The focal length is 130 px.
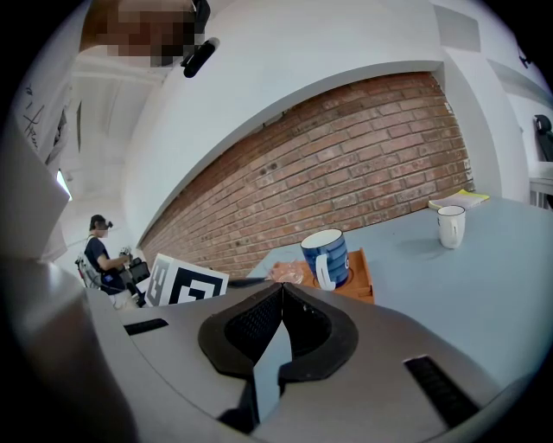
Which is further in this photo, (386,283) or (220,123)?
(220,123)

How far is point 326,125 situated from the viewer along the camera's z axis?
1.678 feet

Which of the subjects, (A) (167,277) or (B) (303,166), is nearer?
(A) (167,277)

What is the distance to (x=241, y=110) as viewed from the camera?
1.638ft

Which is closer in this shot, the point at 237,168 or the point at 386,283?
the point at 386,283

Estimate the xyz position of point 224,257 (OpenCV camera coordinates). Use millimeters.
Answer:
(-457, 299, 991)

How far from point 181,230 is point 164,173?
60.0 cm

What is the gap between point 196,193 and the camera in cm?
93.5

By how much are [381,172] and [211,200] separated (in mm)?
1039

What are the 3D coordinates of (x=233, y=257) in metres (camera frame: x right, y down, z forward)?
(-0.357, 0.281, 0.944)

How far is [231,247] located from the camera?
36.56 inches

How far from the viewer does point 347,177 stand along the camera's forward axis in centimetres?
54.1

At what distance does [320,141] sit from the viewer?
542mm

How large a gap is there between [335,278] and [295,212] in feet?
1.64

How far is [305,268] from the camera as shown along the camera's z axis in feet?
0.92

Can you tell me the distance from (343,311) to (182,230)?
4.981 feet

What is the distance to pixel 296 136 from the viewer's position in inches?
22.54
